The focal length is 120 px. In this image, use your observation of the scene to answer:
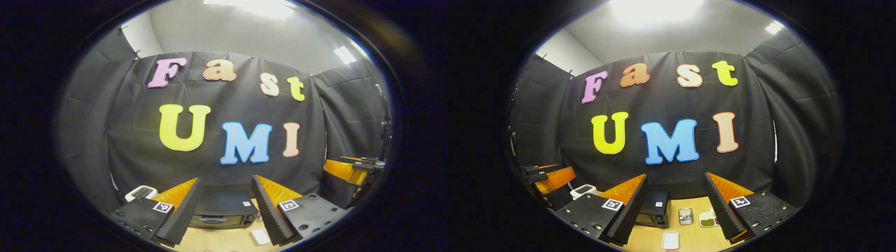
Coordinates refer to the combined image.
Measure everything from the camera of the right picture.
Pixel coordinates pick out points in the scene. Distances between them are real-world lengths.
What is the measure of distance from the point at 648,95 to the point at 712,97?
0.43 metres

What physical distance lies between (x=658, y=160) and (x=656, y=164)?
0.112ft

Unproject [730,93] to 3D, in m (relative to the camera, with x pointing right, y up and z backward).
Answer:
(0.417, 0.289, -0.689)

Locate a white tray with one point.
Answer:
[670,240]

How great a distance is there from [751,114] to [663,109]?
617mm

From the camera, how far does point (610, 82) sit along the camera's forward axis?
727 millimetres

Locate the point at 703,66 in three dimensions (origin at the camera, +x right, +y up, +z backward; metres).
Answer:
(0.251, 0.575, -0.745)

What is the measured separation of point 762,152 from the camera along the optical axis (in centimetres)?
57.2

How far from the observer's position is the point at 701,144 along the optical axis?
663 mm

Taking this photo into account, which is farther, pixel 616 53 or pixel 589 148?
pixel 616 53

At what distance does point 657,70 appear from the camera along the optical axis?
740 millimetres

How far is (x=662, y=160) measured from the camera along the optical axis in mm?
663

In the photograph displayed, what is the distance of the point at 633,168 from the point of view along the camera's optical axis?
2.171ft

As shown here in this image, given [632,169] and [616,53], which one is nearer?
[632,169]

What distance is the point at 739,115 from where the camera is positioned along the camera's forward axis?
25.93 inches

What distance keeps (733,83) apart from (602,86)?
3.442 ft

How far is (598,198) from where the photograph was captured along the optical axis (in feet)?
0.20

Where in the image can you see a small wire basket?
(686, 216)

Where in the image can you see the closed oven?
(655, 213)

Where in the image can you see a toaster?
[584,191]
